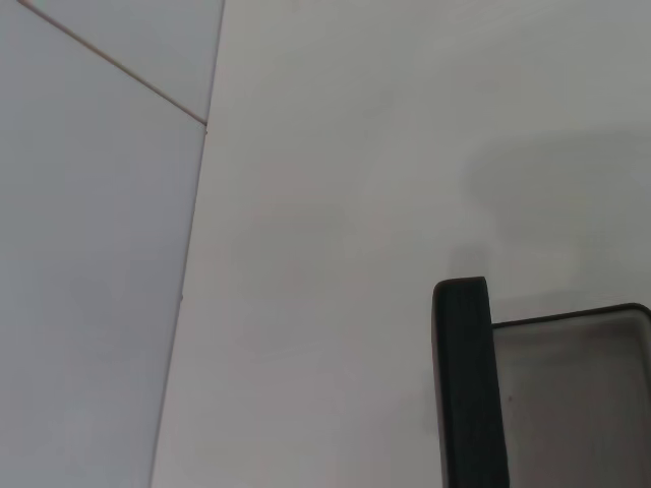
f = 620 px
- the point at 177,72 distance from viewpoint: 473 millimeters.
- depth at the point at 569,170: 301 millimeters.
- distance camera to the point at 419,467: 298 millimeters.
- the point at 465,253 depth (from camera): 320 millimeters.
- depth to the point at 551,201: 301 millimeters.
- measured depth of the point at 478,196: 326 millimeters.
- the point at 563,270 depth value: 288 millimeters.
